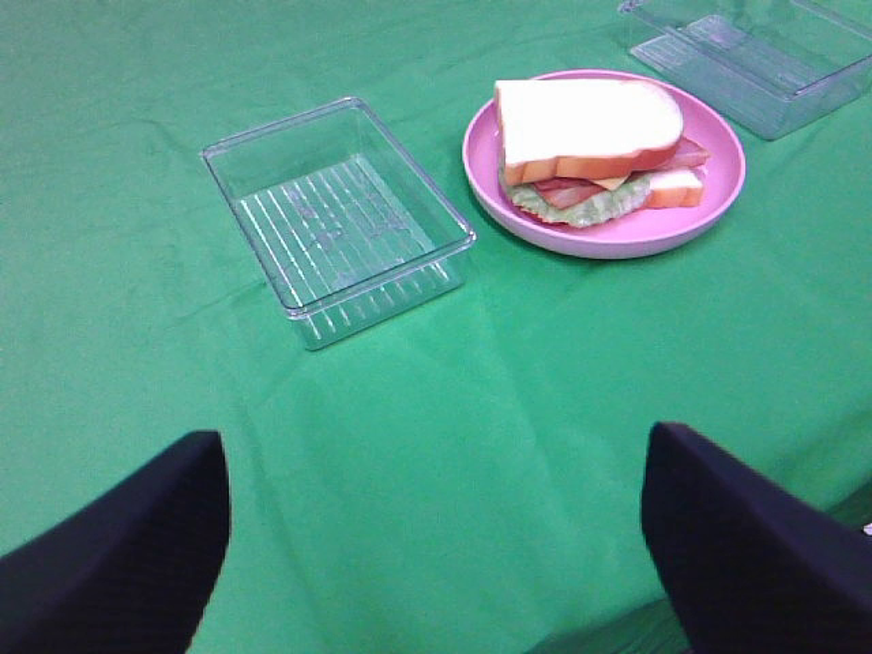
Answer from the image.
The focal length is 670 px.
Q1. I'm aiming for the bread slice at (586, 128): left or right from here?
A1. right

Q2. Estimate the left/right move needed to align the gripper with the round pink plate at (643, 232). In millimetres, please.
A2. 159 right

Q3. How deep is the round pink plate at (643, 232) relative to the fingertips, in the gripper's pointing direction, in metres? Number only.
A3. 0.372

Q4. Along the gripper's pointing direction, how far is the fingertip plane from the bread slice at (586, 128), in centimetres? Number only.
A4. 40.2

